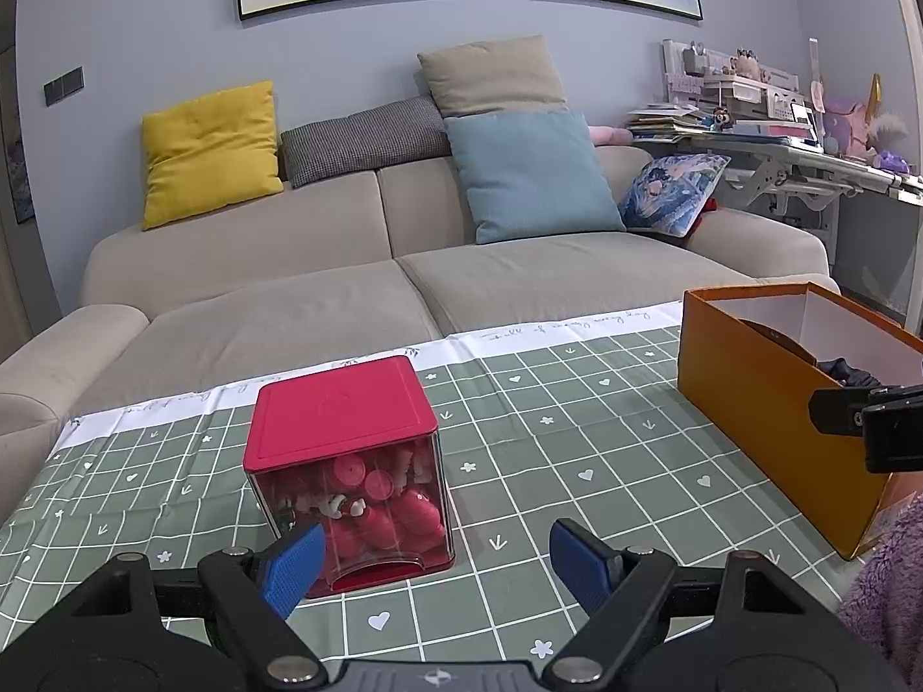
Question: I'm curious how long the red cube container is. Tell me briefly.
Answer: My estimate is 0.162 m.

Question: Width of the red cube container please. Tell me briefly.
Answer: 0.115 m, roughly.

Question: When you look at this picture and think about how far things are from the camera, which would you say is nearer, the red cube container or the orange box? Tell me briefly.
Answer: It's the red cube container.

